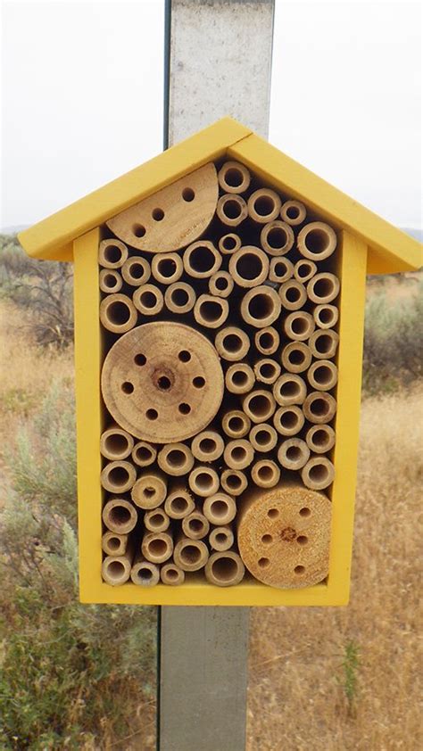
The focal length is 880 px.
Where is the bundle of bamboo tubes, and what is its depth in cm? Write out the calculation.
Pixel: (219, 383)
Edge pixels: (216, 582), (219, 165)
Apparent size = √((219 - 216)² + (582 - 165)²) = 417 px
Real size ≈ 24.0 cm
Distance = focal length · real size / apparent size = 880 · 24.0 / 417 = 50.6 cm
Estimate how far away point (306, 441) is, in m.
0.510
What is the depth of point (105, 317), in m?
0.496
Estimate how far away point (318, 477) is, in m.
0.512
